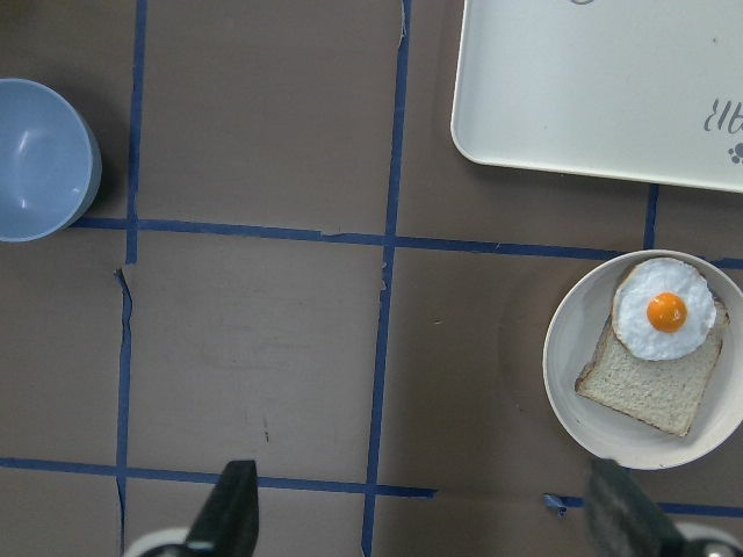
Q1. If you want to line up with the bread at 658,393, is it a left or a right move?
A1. right

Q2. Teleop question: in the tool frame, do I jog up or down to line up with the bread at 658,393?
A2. down

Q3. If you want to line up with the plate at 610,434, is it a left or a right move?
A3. right

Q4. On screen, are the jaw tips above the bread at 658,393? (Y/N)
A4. N.

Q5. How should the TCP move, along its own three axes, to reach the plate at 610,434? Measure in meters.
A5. right 0.207, down 0.122, forward 0.329

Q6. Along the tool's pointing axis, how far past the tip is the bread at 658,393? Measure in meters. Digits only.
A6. 0.320

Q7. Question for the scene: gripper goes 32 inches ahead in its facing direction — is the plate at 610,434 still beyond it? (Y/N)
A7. N.

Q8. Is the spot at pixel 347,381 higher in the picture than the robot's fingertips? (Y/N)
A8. Y.

